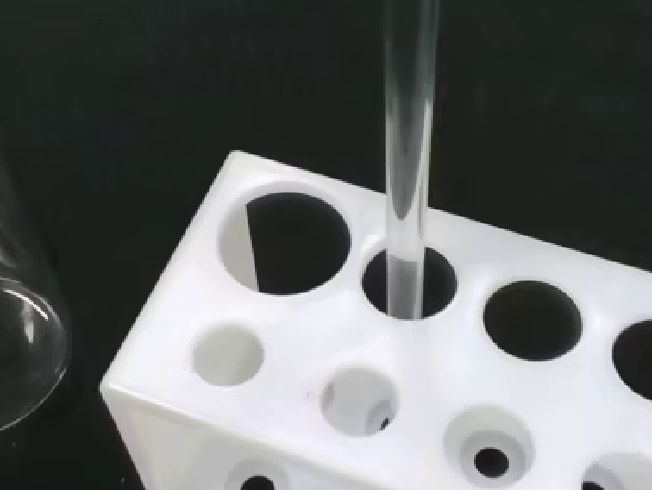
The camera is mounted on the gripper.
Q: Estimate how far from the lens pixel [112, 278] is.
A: approximately 345 millimetres
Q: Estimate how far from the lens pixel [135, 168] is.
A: approximately 371 millimetres
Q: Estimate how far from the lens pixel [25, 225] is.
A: approximately 283 millimetres
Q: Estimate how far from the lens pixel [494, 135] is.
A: approximately 374 millimetres
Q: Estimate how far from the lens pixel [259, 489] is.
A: approximately 302 millimetres
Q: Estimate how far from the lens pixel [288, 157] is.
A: approximately 372 millimetres
